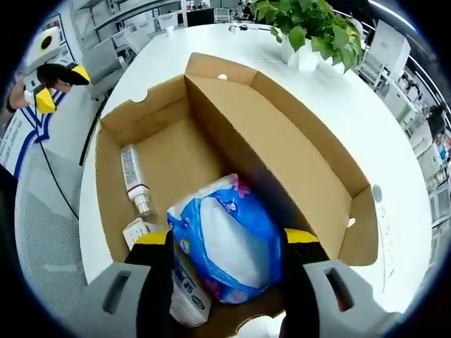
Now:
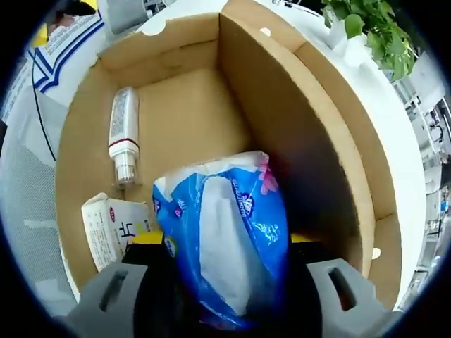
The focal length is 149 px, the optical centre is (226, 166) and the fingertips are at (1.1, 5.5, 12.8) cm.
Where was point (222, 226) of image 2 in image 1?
[218, 224]
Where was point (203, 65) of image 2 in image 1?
[181, 116]
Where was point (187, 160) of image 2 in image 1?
[185, 192]
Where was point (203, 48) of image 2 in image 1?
[179, 104]
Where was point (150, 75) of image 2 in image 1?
[143, 132]
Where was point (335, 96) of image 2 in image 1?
[288, 113]
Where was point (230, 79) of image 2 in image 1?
[203, 123]
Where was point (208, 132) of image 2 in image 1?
[195, 168]
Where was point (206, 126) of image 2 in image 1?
[193, 164]
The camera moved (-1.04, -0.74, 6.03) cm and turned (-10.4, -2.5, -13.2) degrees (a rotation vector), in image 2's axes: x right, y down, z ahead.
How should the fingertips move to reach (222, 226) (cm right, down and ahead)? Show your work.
Same point in image 1: (218, 224)
Lens distortion: small
Corrected for the turn = (218, 224) rotated by (10.4, 2.5, 13.2) degrees = (215, 192)
Parallax in y = 192 − 226 = -34 px
Pixels from centre = 192 − 166 = 26 px
Depth = (focal length × move down − pixels from centre × move ahead) / parallax = (149 × (-0.74) − 26 × 6.03) / (-34) = (-110.26 − 156.78) / (-34) = -267.04 / (-34) = 7.9 cm
Right of the camera ≈ -0.2 cm
Down from the camera ≈ 3.4 cm
From the fingertips = (right, down, depth) − fingertips = (-0.2, 3.4, 7.9) − (1.1, 5.5, 12.8) = (-1.3, -2.1, -4.9) cm
Between the fingers? no
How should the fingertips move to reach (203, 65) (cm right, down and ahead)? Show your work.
Same point in image 1: (181, 116)
Lens distortion: too large to triangulate
Estimated depth ≈ 17.1 cm
Right of the camera ≈ -3.2 cm
Down from the camera ≈ -14.0 cm
From the fingertips = (right, down, depth) − fingertips = (-3.2, -14.0, 17.1) − (1.1, 5.5, 12.8) = (-4.3, -19.5, 4.3) cm
Between the fingers? no
